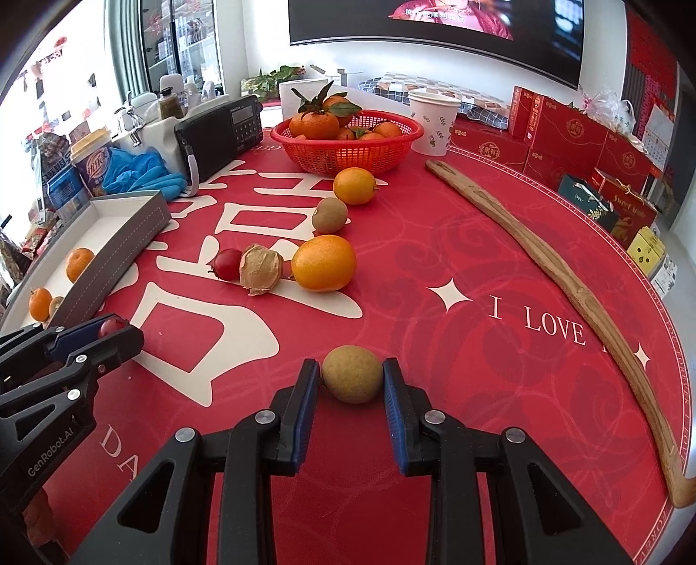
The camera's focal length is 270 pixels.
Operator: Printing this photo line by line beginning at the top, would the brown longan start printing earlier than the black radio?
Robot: no
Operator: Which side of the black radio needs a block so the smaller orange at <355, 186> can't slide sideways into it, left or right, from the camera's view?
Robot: right
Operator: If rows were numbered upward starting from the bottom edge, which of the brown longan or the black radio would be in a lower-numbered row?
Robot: the brown longan
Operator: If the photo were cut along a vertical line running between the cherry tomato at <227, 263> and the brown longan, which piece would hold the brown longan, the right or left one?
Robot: right
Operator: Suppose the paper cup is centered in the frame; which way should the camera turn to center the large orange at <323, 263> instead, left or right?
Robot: left
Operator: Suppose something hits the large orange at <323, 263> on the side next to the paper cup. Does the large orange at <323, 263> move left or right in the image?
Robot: left
